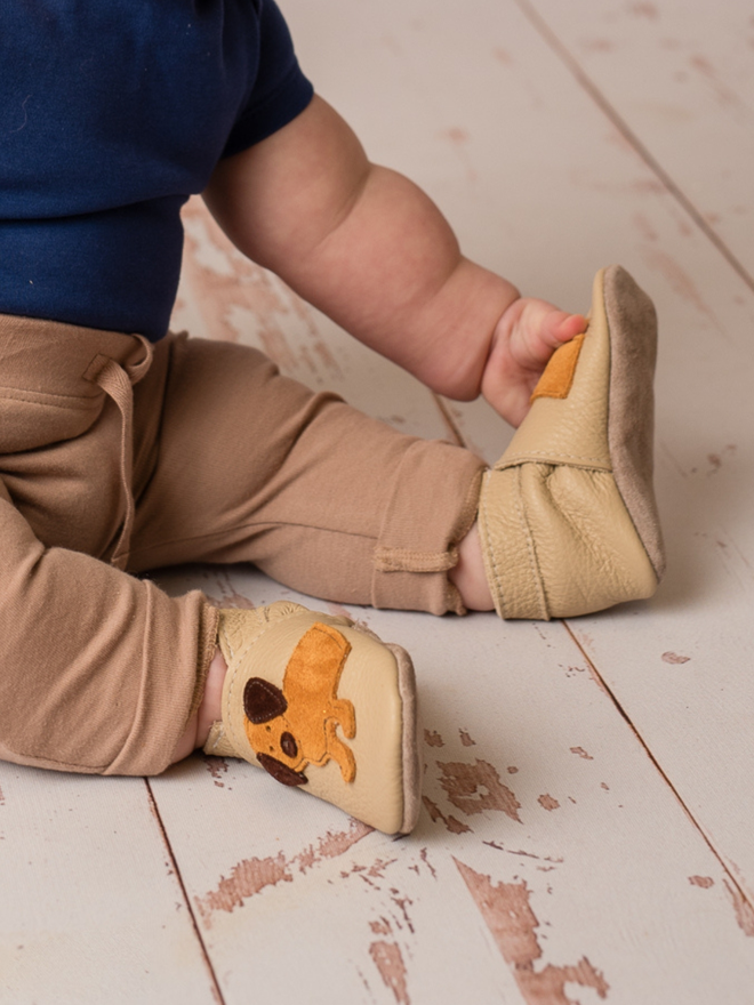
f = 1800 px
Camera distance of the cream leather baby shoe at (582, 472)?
around 60.8 centimetres
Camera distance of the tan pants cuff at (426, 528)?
around 61.5 centimetres
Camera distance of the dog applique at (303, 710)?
around 54.4 centimetres
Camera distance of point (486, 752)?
around 57.1 centimetres
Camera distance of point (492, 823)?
around 54.8 centimetres
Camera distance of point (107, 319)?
around 59.9 centimetres
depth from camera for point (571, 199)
around 89.5 centimetres
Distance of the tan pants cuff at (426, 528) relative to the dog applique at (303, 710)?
around 9.7 centimetres
